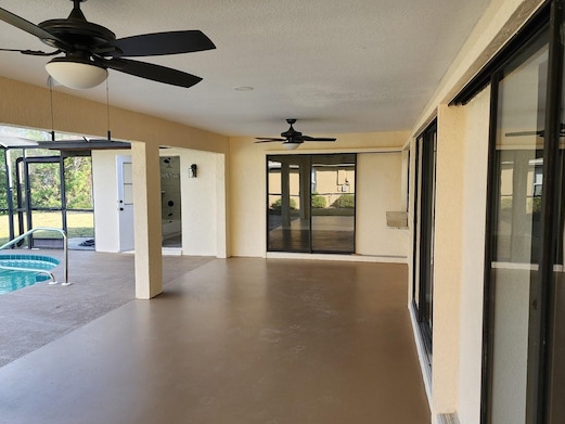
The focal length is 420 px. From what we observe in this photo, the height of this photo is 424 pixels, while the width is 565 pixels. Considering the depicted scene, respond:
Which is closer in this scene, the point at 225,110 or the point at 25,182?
the point at 225,110

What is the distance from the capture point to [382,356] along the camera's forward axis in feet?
13.4

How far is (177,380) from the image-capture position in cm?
353

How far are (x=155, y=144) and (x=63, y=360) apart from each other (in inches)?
124

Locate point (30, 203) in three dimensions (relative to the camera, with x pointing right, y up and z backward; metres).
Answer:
(-6.39, 0.22, -10.33)

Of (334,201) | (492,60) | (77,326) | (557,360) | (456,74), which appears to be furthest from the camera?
(334,201)

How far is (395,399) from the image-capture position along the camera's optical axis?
3.30 m

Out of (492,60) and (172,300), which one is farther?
(172,300)

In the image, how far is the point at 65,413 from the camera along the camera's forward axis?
9.70 feet

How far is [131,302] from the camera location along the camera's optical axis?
18.8ft

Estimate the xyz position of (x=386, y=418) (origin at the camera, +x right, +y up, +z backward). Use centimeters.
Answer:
(74, -148, -304)

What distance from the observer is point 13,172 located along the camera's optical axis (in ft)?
33.3

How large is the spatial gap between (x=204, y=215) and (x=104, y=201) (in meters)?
2.42

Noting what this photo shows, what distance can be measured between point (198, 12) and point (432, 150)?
2.98m

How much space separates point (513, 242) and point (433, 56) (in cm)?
173

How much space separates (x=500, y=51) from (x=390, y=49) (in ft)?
3.51

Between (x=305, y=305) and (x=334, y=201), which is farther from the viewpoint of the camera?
(x=334, y=201)

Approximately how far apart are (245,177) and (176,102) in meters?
4.49

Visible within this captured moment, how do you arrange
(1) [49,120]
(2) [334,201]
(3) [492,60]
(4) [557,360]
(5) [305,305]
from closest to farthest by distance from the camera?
(4) [557,360] → (3) [492,60] → (1) [49,120] → (5) [305,305] → (2) [334,201]

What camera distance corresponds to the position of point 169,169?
10.7 metres

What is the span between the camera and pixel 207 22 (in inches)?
90.5

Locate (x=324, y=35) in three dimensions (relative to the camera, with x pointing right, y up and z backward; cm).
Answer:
(25, 107, -256)

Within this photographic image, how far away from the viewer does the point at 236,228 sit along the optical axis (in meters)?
9.29
